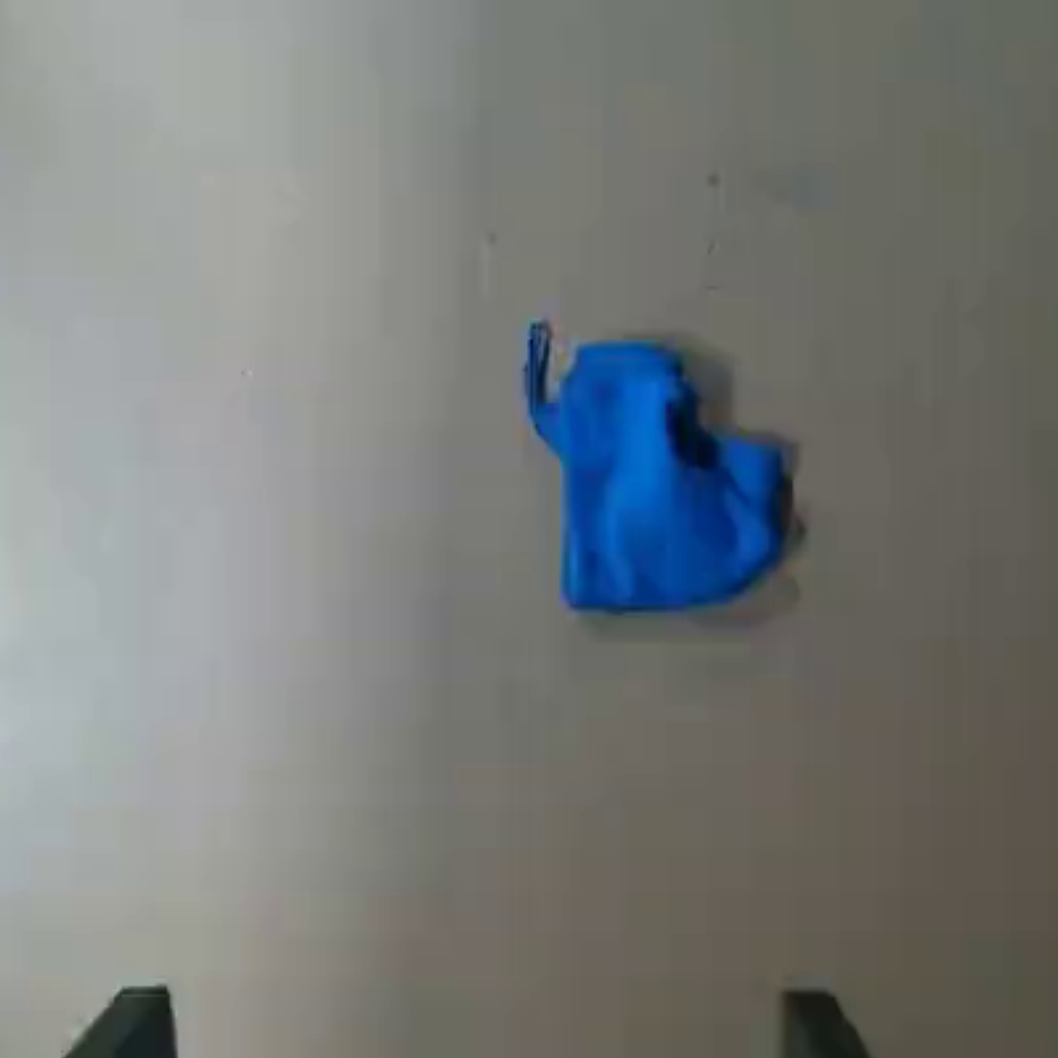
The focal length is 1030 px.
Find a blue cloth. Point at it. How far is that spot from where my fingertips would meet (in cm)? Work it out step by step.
Where the fingertips would meet: pixel (485, 1000), depth ≈ 15.6 cm
Blue cloth: pixel (672, 505), depth ≈ 54.4 cm
Forward = object depth - fingertip depth = 54.4 - 15.6 = 38.8 cm
Right of the fingertips ≈ 7.8 cm
Down from the fingertips ≈ -12.7 cm
Straight-line distance = sqrt(forward^2 + right^2 + down^2) = sqrt(38.8^2 + 7.8^2 + (-12.7)^2) = 41.6 cm
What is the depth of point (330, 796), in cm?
60.6
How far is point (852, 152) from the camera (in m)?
0.54
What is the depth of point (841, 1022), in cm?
12.7
